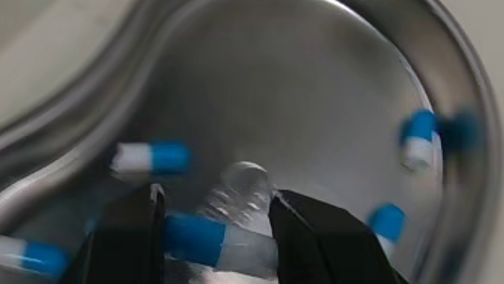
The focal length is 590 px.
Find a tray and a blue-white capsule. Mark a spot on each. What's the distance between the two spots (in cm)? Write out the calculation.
Tray: pixel (280, 51), depth ≈ 18.4 cm
Blue-white capsule: pixel (136, 159), depth ≈ 15.9 cm
Offset in the image plane ≈ 5.5 cm
Depth offset = 18.4 − 15.9 = 2.5 cm
Total distance = √(offset in the image plane² + depth offset²) = √(5.5² + 2.5²) = 6.0 cm
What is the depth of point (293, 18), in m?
0.186
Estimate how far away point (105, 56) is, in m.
0.157
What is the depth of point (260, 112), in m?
0.178
